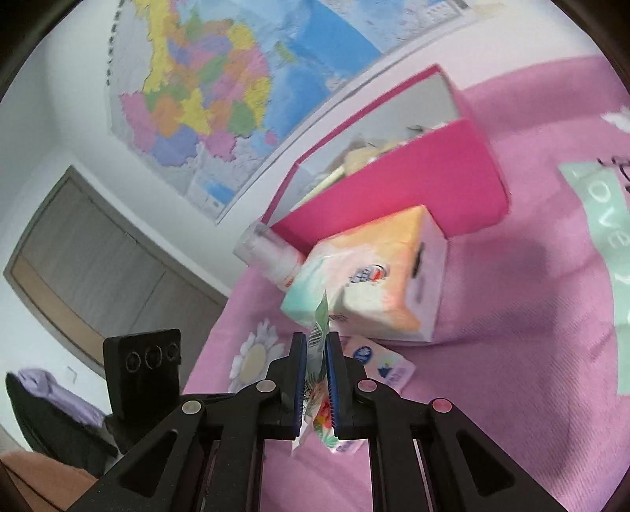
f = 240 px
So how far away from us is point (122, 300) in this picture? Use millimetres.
1107
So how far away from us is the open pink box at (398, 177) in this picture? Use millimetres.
152
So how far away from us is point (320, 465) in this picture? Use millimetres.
141
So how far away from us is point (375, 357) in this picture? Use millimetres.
144
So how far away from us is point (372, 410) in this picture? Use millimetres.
71
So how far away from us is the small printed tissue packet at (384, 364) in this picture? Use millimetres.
136
